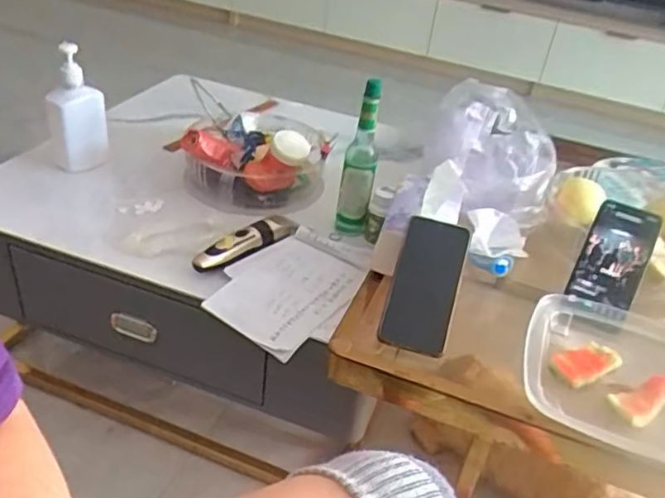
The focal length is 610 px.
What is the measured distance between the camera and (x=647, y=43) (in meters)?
2.212

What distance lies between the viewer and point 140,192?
101.0 cm

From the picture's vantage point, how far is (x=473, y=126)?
96.0 cm

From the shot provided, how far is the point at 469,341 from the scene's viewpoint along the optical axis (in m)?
1.567

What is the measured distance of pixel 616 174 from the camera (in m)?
1.080

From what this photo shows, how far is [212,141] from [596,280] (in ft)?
2.020

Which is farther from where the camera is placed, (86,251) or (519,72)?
(519,72)

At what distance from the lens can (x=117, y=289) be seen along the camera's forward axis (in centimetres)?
85.7

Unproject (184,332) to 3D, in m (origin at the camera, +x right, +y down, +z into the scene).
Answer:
(-0.203, 0.115, 0.840)

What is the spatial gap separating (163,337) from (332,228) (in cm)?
31.0

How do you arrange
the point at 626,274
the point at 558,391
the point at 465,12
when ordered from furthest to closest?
the point at 465,12, the point at 626,274, the point at 558,391

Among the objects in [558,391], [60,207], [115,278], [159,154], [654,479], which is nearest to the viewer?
[654,479]

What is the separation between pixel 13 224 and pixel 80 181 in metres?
0.160

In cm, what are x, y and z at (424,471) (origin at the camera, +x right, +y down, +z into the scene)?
(6.7, 16.2, 44.1)

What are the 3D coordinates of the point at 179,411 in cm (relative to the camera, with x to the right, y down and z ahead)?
(-28.7, 30.4, 113.9)

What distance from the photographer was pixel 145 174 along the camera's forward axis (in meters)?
1.075

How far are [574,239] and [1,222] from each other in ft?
2.724

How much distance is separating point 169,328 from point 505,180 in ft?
1.673

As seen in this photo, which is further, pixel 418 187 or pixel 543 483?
pixel 543 483

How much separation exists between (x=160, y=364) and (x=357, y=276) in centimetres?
32.0

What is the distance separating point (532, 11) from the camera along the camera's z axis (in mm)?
2196

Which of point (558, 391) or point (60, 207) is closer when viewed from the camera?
point (558, 391)

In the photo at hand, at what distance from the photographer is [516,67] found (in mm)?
2708
